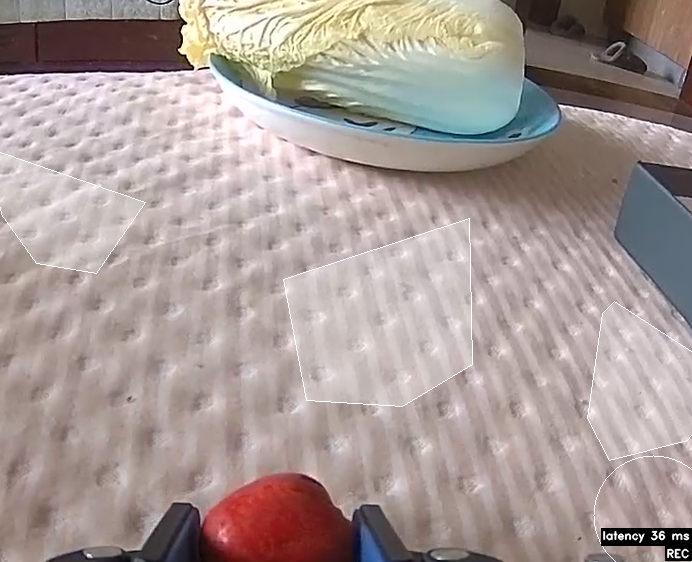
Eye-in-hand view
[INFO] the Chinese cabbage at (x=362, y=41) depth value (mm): 357
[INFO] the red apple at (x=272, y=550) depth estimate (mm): 128
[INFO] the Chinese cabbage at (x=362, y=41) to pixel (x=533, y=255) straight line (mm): 144
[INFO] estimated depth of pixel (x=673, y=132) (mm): 528
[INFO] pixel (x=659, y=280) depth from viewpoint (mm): 303
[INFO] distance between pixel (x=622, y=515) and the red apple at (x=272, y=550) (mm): 116
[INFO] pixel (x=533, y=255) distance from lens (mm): 310
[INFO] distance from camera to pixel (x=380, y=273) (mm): 278
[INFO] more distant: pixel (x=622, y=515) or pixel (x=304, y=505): pixel (x=622, y=515)
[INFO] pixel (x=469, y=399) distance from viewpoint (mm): 223
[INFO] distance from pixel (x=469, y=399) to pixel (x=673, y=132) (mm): 416
